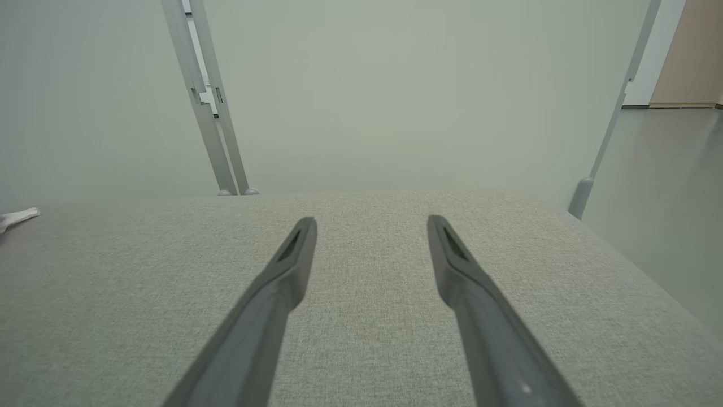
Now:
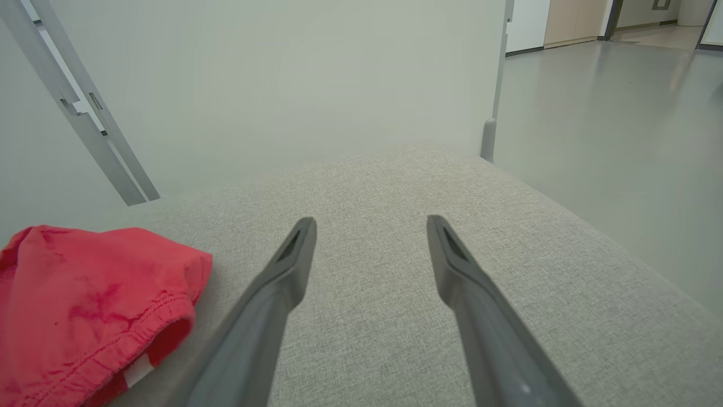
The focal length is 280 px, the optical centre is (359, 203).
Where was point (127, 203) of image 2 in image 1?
[220, 187]
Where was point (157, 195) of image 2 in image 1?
[245, 186]
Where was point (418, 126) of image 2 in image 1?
[505, 171]
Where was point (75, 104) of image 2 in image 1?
[202, 94]
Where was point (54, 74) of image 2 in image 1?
[191, 66]
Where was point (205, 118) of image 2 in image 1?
[305, 127]
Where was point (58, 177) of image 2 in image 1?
[171, 152]
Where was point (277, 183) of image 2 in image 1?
[369, 207]
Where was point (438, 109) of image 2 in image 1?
[530, 158]
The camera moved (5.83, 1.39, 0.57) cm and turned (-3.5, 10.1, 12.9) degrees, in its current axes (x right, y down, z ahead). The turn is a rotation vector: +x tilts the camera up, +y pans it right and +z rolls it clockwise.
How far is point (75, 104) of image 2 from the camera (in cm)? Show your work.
Match in image 1: (202, 94)
Lens distortion: too large to triangulate
Estimated depth ≈ 55.0 cm
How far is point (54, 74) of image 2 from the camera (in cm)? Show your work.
Match in image 1: (191, 66)
Lens distortion: too large to triangulate
Estimated depth ≈ 51.4 cm
